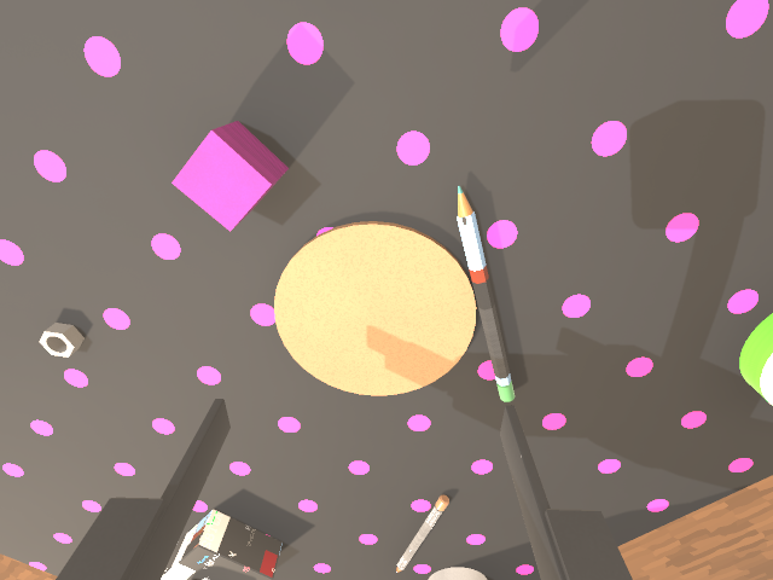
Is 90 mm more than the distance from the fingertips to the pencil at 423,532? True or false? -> false
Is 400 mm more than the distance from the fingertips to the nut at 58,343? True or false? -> true
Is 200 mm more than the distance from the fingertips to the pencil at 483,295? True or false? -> true
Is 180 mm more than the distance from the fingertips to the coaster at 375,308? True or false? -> true
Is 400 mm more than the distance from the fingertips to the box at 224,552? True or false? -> true
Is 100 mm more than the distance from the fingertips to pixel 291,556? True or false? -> false
